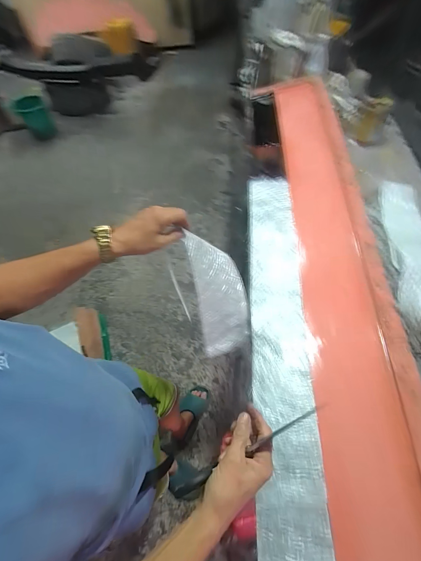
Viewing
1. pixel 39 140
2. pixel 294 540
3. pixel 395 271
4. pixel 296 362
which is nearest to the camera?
pixel 294 540

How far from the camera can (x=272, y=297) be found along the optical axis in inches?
23.81

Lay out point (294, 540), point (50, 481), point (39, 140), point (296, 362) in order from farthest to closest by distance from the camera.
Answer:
point (39, 140), point (296, 362), point (294, 540), point (50, 481)

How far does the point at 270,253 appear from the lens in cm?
67.0

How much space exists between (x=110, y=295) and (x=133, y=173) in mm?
1129

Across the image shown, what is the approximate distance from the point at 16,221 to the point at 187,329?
155.9 centimetres

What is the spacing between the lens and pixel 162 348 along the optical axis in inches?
55.49

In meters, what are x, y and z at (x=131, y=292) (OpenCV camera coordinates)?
(-0.479, 0.081, 1.593)

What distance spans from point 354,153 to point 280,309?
0.922m

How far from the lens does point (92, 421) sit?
30.0cm

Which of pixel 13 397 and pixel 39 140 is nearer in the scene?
pixel 13 397

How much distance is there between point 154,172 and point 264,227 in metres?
1.760

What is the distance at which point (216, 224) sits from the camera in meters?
1.725

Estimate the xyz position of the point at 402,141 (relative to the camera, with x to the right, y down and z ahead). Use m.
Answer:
(0.816, -0.585, 1.119)

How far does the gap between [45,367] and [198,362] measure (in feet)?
3.696

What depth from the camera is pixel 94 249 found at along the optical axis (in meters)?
0.402

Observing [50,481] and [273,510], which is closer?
[50,481]

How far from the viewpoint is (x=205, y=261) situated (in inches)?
18.97

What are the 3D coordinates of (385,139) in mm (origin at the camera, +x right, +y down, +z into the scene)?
(726, -577, 1096)

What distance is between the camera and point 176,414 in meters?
1.007

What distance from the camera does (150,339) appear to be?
1440 millimetres

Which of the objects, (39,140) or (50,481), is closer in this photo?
(50,481)

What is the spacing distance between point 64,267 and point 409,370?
2.065 ft
